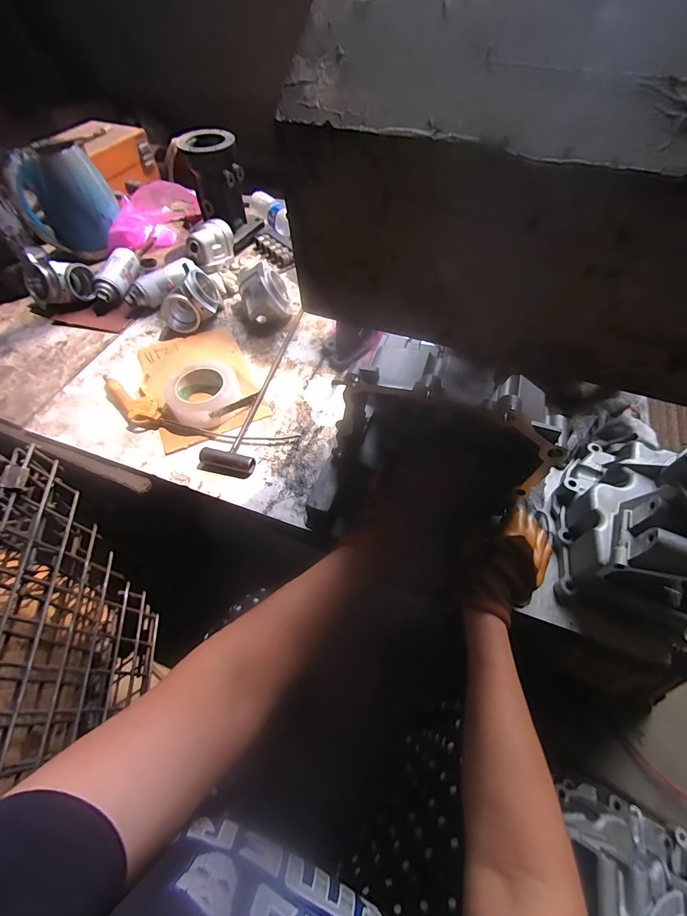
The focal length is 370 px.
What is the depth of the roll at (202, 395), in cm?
63.3
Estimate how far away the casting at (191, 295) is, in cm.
75.0
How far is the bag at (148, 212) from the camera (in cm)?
96.3
